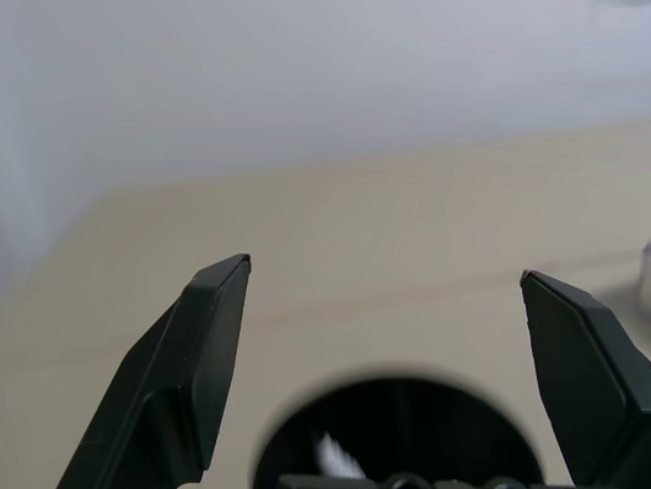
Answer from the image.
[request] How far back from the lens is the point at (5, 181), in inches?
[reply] 35.6 in
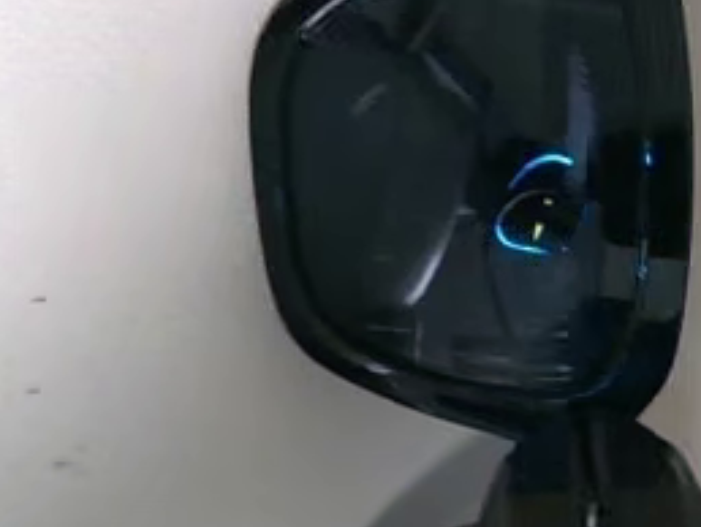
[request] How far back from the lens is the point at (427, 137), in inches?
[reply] 5.3 in
